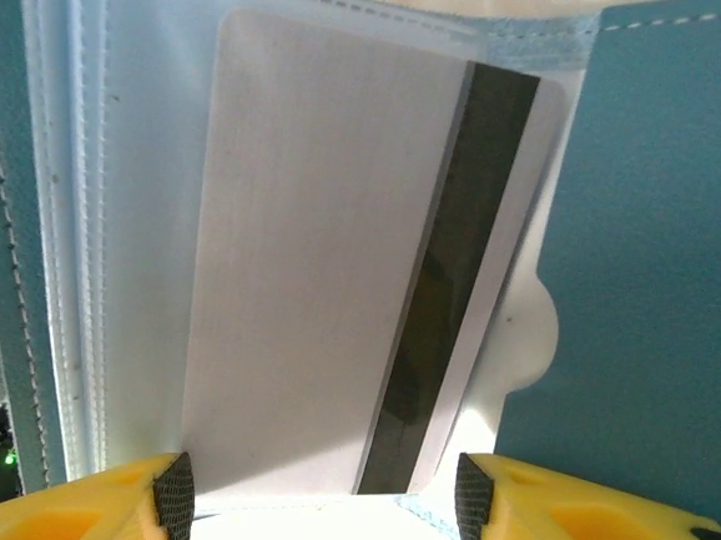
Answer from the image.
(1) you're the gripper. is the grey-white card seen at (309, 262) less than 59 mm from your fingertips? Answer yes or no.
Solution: Yes.
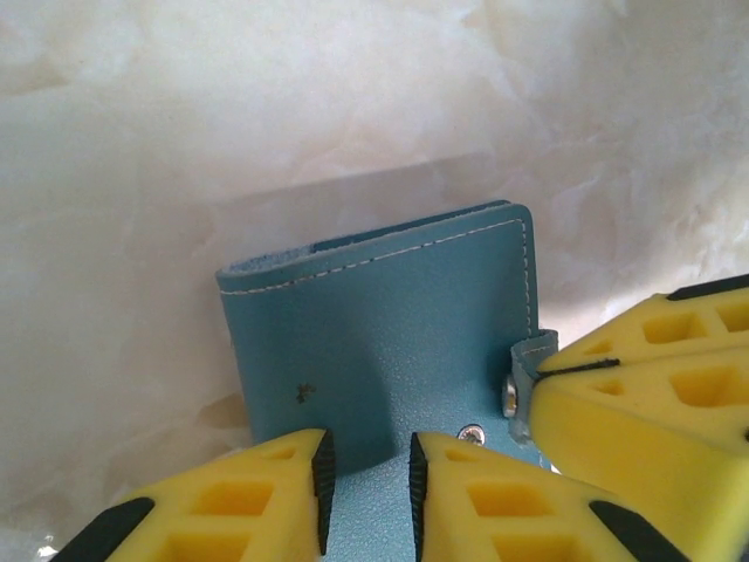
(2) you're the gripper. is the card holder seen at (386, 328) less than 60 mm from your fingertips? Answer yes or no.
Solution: Yes.
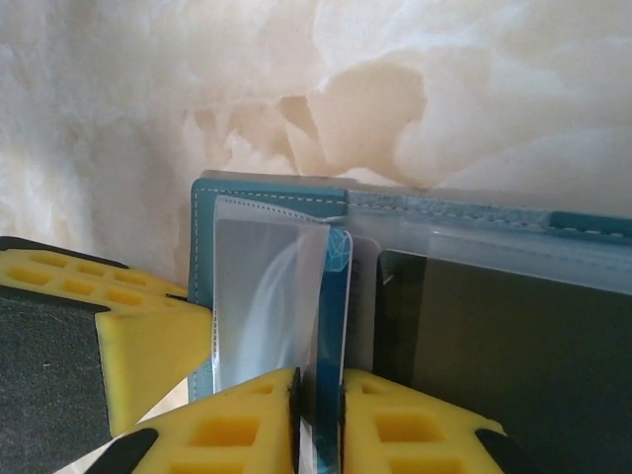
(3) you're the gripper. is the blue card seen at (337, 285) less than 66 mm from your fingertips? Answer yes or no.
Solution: Yes.
